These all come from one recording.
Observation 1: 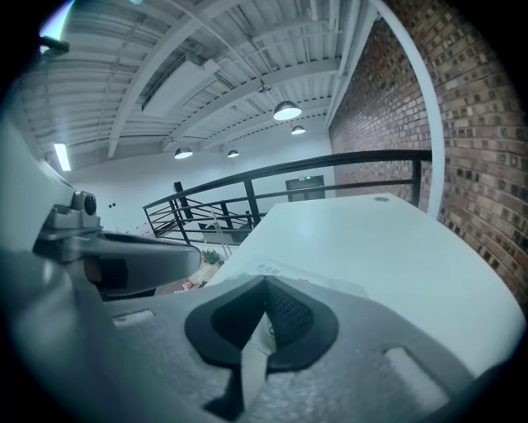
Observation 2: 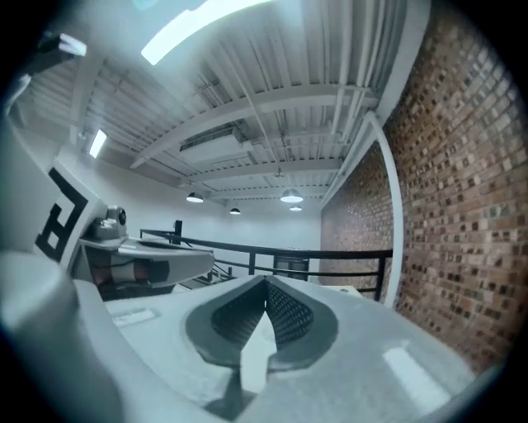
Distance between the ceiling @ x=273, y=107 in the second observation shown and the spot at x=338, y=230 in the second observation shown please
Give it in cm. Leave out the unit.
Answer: 327.8
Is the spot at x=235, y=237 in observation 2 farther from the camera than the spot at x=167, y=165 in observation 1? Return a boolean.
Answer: true
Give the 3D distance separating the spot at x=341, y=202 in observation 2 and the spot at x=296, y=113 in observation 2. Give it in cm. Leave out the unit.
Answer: 242.4
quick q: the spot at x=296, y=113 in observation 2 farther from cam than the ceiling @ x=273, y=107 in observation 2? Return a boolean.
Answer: true
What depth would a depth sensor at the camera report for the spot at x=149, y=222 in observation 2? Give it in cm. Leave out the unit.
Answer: 327.7
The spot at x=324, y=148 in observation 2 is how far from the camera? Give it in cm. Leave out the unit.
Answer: 248.3
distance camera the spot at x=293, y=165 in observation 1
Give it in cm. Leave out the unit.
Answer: 86.0
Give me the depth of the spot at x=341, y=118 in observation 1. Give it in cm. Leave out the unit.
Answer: 258.8
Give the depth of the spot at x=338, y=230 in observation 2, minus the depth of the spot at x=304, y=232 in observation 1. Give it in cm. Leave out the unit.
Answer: 287.1
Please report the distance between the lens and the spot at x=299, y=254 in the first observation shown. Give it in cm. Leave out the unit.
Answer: 26.0
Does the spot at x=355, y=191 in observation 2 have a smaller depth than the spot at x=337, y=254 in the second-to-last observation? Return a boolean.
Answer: false
